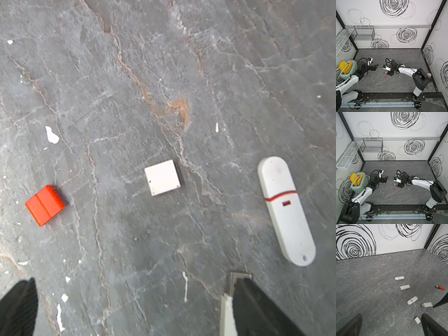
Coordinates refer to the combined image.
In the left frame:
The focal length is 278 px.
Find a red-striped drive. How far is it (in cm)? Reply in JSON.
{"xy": [286, 211], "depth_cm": 16.4}
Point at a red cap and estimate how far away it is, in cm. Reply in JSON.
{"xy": [45, 205], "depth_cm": 16.0}
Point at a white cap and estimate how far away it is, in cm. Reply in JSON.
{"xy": [163, 178], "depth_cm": 16.5}
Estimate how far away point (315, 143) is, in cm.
17.9
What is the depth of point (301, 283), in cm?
16.6
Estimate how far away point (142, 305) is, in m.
0.16
